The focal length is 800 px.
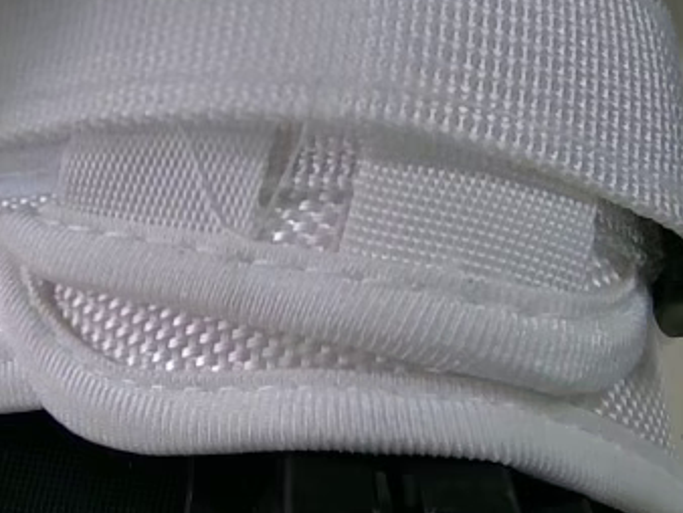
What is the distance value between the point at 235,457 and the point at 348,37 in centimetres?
3.4

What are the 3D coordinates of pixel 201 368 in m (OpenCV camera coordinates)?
(-0.011, 0.009, 0.063)

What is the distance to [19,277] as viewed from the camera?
0.069 metres

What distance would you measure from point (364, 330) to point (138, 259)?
0.019 m

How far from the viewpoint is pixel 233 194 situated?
63 mm

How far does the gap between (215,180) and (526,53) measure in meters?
0.028

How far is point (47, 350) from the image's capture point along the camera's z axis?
0.218 feet

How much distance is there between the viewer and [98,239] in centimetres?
6.5

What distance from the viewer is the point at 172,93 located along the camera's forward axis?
6.2cm

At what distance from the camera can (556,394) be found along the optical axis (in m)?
0.067

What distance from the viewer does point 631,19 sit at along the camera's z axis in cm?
7.5

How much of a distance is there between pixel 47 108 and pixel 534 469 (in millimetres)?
48

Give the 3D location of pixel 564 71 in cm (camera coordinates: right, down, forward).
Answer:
(1.9, -1.6, 6.8)

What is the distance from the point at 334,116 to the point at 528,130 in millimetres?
16

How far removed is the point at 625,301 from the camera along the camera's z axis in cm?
7.0

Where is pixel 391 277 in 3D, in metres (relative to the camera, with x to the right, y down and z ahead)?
(0.004, 0.002, 0.061)

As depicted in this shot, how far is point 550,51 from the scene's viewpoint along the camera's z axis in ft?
0.223

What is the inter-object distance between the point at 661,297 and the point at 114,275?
0.050 m
